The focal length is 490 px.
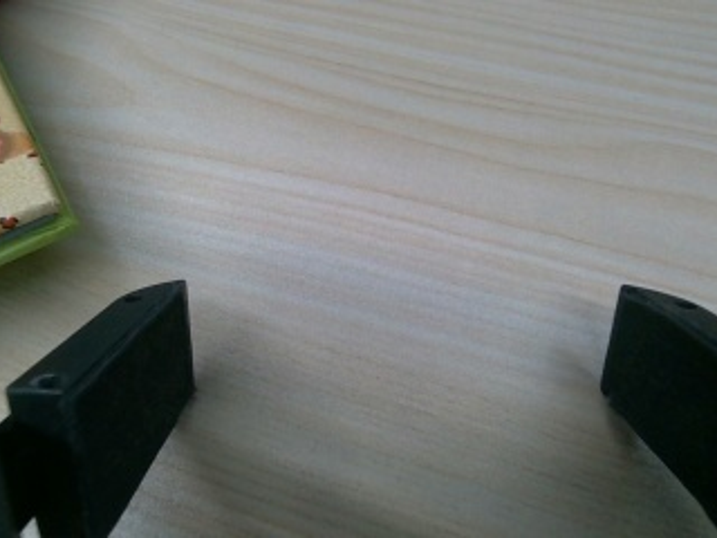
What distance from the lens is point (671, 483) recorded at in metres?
0.091

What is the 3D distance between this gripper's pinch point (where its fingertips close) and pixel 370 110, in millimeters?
56

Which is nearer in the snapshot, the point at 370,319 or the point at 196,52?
the point at 370,319

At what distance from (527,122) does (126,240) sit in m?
0.110

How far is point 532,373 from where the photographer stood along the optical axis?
10.0 centimetres

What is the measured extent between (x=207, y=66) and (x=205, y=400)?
101 millimetres

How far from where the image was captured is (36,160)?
0.289 ft

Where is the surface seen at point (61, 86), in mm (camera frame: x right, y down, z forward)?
(-87, -54, 140)

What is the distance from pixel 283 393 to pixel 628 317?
2.52 inches

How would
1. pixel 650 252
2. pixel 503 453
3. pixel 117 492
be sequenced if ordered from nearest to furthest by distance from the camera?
pixel 117 492 → pixel 503 453 → pixel 650 252

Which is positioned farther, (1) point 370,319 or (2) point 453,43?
(2) point 453,43

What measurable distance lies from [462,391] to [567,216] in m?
0.053

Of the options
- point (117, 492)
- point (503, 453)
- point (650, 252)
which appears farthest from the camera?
point (650, 252)

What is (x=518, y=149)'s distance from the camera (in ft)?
0.430

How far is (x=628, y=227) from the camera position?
0.391ft

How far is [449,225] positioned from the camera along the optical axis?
0.118m

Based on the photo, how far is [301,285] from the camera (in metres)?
0.109

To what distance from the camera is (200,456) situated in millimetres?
91

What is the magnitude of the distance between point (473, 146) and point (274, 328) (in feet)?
0.236

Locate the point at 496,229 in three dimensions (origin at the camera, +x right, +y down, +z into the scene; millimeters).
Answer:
(33, -9, 118)

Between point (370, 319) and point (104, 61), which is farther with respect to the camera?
point (104, 61)

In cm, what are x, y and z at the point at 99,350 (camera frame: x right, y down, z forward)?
(-3.3, 1.0, 6.1)

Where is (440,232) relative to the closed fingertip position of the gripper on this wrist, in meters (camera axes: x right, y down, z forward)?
(0.013, -0.015, 0.005)

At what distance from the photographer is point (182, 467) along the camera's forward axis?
3.55 inches

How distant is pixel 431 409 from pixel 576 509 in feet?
0.101

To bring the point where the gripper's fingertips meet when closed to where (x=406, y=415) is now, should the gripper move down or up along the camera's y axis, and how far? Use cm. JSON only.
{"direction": "down", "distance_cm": 2.2}

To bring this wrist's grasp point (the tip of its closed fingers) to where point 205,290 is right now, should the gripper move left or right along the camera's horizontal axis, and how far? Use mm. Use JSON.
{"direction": "left", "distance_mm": 41}
